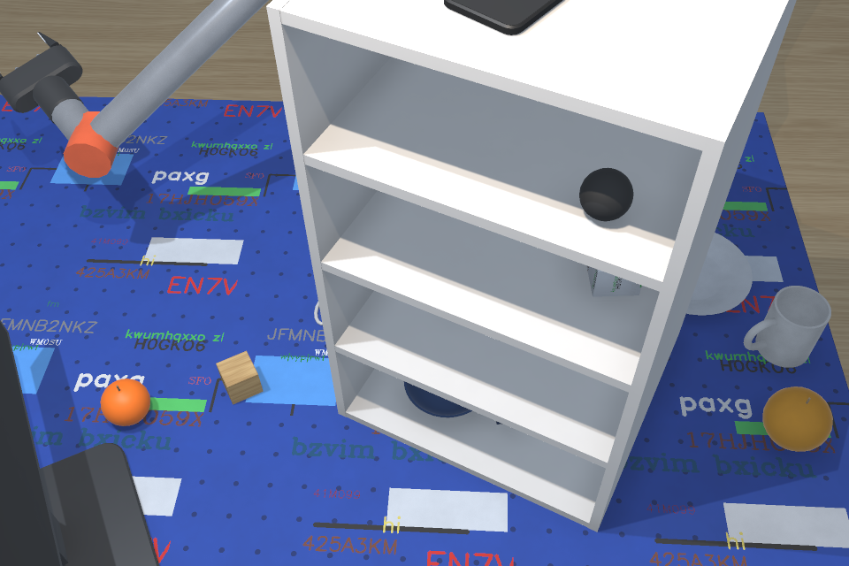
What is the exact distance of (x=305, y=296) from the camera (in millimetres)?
1232

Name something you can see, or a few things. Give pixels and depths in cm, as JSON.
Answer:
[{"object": "ball", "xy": [606, 195], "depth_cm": 67.2}]

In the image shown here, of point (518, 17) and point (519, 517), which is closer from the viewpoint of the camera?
point (518, 17)

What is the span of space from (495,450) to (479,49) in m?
0.579

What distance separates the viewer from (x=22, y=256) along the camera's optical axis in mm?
1290

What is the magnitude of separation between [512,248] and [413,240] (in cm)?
10.2

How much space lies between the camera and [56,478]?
1.043m

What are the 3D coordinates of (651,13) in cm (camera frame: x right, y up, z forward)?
(16.9, 20.0, 64.1)

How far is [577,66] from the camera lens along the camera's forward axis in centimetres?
60.0

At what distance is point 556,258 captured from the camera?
871 mm

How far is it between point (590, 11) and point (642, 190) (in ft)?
0.529

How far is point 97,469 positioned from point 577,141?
0.701 m

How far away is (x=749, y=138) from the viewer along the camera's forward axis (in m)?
1.435

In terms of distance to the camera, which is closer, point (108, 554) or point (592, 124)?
point (592, 124)

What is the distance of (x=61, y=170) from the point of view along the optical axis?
4.634 ft

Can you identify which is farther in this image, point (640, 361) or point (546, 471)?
point (546, 471)

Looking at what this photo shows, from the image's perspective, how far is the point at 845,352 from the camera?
205.9 cm

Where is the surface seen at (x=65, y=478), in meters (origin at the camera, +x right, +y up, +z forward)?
(-0.434, -0.237, 1.042)
